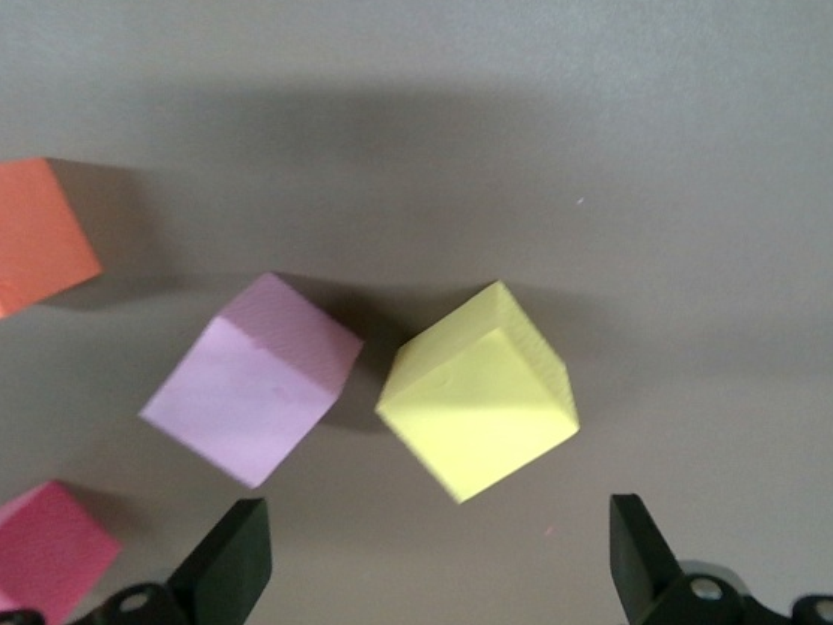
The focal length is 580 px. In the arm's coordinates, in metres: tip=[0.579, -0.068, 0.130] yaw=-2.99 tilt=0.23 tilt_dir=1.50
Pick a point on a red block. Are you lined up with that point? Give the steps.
Red block: pixel (45, 253)
Where the gripper would land: (459, 379)
Gap right in the image: about -0.190 m
Gap up in the image: about 0.043 m
Image right, in the arm's axes = (cos(yaw), sin(yaw)) = (cos(-2.99), sin(-2.99)) = (-0.989, -0.151)
Image up, in the arm's axes = (-sin(yaw), cos(yaw)) = (0.151, -0.989)
Move = gap right * image right + gap up * image up = -0.190 * (-0.989, -0.151) + 0.043 * (0.151, -0.989) = (0.194, -0.014) m
New position = tip + move = (0.579, -0.068) + (0.194, -0.014) = (0.773, -0.082) m
Distance to move = sqrt(0.194^2 + (-0.014)^2) = 0.195 m
Lined up (within 0.02 m)? 0.195 >= 0.02, so no
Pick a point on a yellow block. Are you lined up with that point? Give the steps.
Yellow block: pixel (477, 393)
Where the gripper would land: (459, 379)
Gap right in the image: about 0.007 m
Gap up in the image: about -0.007 m
Image right, in the arm's axes = (cos(yaw), sin(yaw)) = (cos(-2.99), sin(-2.99)) = (-0.989, -0.151)
Image up, in the arm's axes = (-sin(yaw), cos(yaw)) = (0.151, -0.989)
Move = gap right * image right + gap up * image up = 0.007 * (-0.989, -0.151) + (-0.007) * (0.151, -0.989) = (-0.008, 0.006) m
New position = tip + move = (0.579, -0.068) + (-0.008, 0.006) = (0.571, -0.062) m
Distance to move = sqrt((-0.008)^2 + 0.006^2) = 0.010 m
Lined up (within 0.02 m)? 0.010 < 0.02, so yes
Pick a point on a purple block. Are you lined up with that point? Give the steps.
Purple block: pixel (271, 361)
Where the gripper would land: (459, 379)
Gap right in the image: about -0.078 m
Gap up in the image: about 0.006 m
Image right, in the arm's axes = (cos(yaw), sin(yaw)) = (cos(-2.99), sin(-2.99)) = (-0.989, -0.151)
Image up, in the arm's axes = (-sin(yaw), cos(yaw)) = (0.151, -0.989)
Move = gap right * image right + gap up * image up = -0.078 * (-0.989, -0.151) + 0.006 * (0.151, -0.989) = (0.078, 0.006) m
New position = tip + move = (0.579, -0.068) + (0.078, 0.006) = (0.657, -0.062) m
Distance to move = sqrt(0.078^2 + 0.006^2) = 0.078 m
Lined up (within 0.02 m)? 0.078 >= 0.02, so no
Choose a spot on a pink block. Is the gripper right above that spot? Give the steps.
Pink block: pixel (54, 552)
Where the gripper would land: (459, 379)
Gap right in the image: about -0.229 m
Gap up in the image: about -0.129 m
Image right, in the arm's axes = (cos(yaw), sin(yaw)) = (cos(-2.99), sin(-2.99)) = (-0.989, -0.151)
Image up, in the arm's axes = (-sin(yaw), cos(yaw)) = (0.151, -0.989)
Move = gap right * image right + gap up * image up = -0.229 * (-0.989, -0.151) + (-0.129) * (0.151, -0.989) = (0.207, 0.162) m
New position = tip + move = (0.579, -0.068) + (0.207, 0.162) = (0.786, 0.094) m
Distance to move = sqrt(0.207^2 + 0.162^2) = 0.263 m
Lined up (within 0.02 m)? 0.263 >= 0.02, so no
